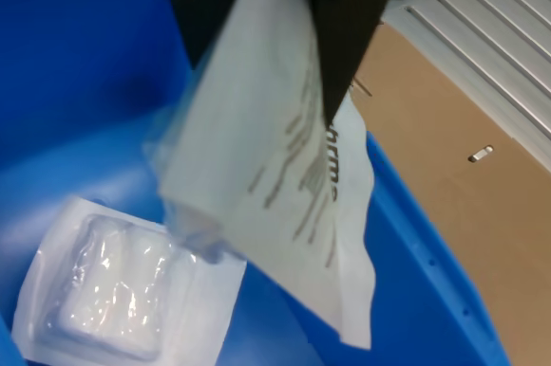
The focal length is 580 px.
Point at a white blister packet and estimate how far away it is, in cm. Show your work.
Pixel: (115, 300)
Opposite edges: (29, 270), (224, 335)
Size in pixels = sqrt((224 - 29)**2 + (335 - 270)**2) = 206 px
Real size ~ 8.6 cm
Distance = focal length * real size / size in pixels = 580 * 8.6 / 206 = 24.2 cm
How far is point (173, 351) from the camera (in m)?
0.242
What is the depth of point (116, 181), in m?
0.309
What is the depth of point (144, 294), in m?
0.230
